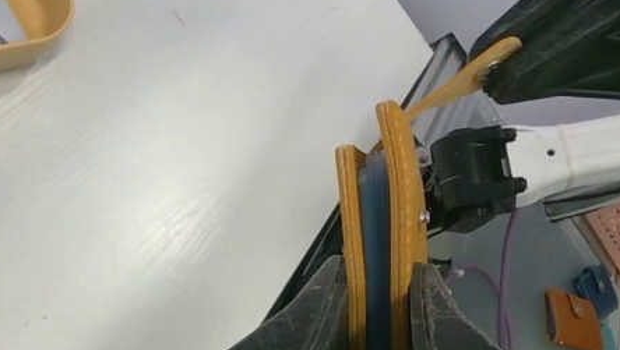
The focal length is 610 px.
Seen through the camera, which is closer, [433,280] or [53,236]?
[433,280]

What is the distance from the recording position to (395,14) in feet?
2.44

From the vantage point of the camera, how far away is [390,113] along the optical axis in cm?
12.8

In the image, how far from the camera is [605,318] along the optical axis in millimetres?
869

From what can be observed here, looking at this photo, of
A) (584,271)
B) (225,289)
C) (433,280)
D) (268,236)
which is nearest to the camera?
(433,280)

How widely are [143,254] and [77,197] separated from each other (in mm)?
57

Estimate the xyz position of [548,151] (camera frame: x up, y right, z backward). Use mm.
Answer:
(21, 202, -492)

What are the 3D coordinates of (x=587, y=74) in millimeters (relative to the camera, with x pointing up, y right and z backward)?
(32, 88, -182)

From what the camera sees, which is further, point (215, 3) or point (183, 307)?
point (215, 3)

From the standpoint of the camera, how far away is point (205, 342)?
0.45m

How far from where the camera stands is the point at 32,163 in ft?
1.35

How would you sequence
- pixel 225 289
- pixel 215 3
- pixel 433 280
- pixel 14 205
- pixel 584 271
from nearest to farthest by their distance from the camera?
pixel 433 280
pixel 14 205
pixel 225 289
pixel 215 3
pixel 584 271

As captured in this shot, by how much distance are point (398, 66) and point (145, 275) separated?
0.41 meters

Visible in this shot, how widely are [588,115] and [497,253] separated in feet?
0.78

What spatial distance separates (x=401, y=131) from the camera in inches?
4.96

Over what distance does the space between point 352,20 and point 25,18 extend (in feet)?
1.14

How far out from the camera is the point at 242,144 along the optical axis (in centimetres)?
52.7

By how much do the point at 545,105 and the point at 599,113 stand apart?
74mm

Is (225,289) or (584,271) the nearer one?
(225,289)

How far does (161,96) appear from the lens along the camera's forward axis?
490mm

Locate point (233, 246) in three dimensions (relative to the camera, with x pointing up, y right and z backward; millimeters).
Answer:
(-56, -58, -489)

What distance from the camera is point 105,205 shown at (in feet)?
1.42

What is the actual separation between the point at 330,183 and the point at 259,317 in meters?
0.15
